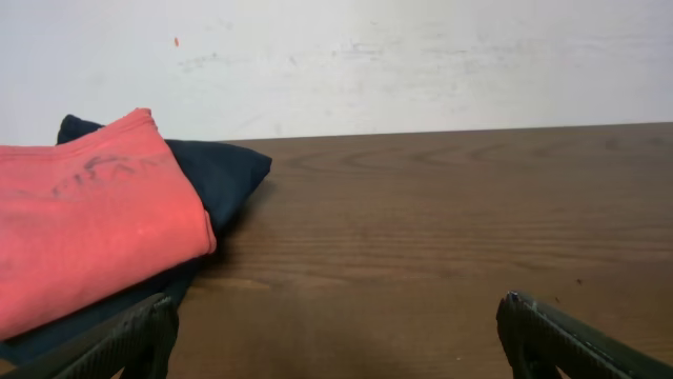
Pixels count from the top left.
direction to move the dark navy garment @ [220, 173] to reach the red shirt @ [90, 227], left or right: left
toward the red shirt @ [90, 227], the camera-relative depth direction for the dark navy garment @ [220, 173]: closer
